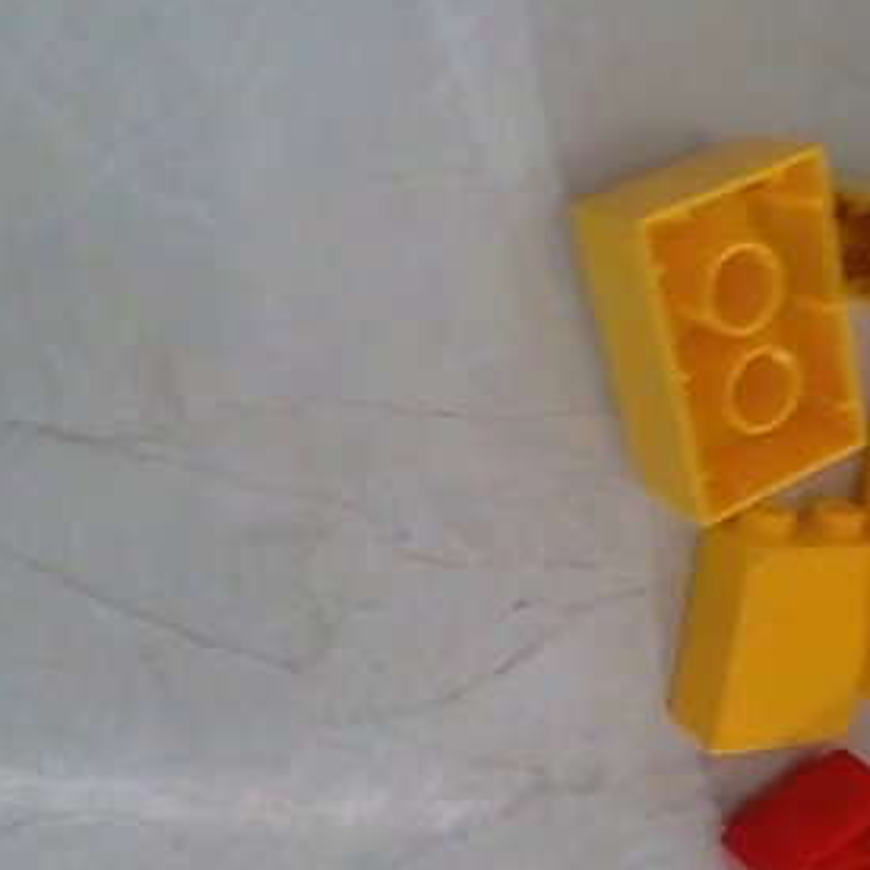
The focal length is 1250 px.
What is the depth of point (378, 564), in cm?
19.0
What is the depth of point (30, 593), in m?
0.17
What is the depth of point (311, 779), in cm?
19.8
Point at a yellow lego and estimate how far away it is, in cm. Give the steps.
Position in the image: (710, 257)
Edge pixels: (689, 160), (774, 488)
Size in pixels = sqrt((774 - 689)^2 + (488 - 160)^2) = 339 px
Physical size ≈ 5.0 cm
Distance = focal length * physical size / size in pixels = 1250 * 5.0 / 339 = 18.4 cm
